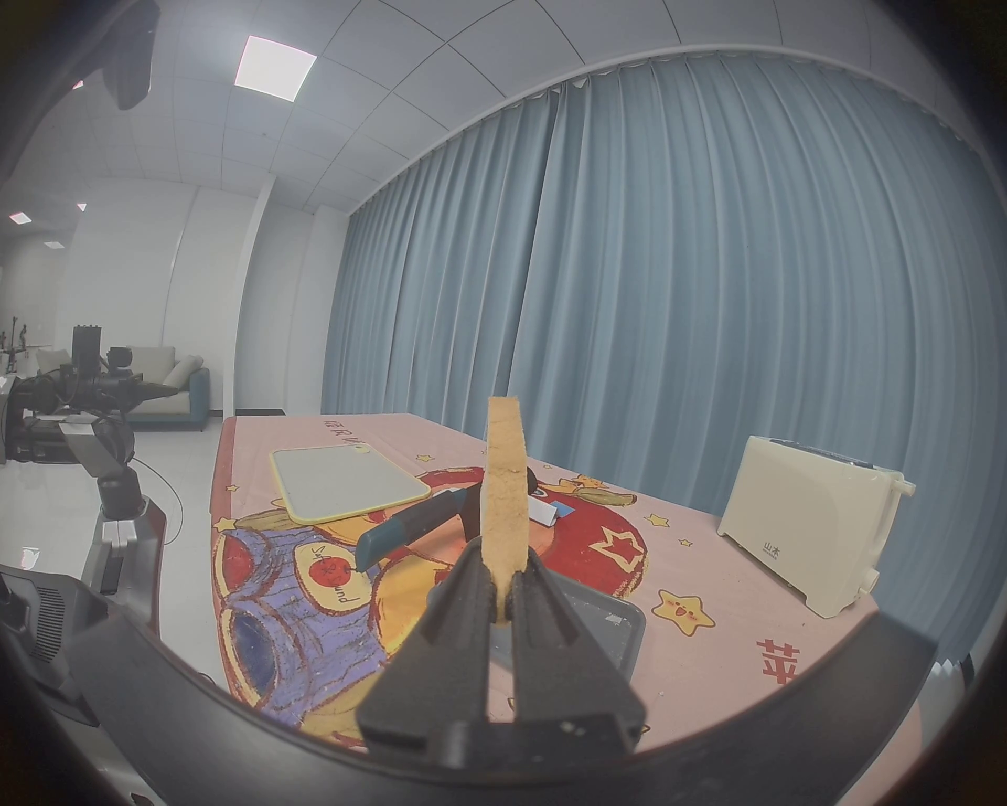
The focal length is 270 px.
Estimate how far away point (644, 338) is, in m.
0.899
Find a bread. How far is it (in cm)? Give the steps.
Location: (506, 481)
Endpoints: (481, 509), (528, 509)
Span in the image = 528 - 481 = 47 px
True span ≈ 1.4 cm
Depth = focal length × true span / span in the image = 270 × 1.4 / 47 = 8.0 cm
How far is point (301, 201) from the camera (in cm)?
248.1
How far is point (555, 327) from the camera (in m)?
1.126
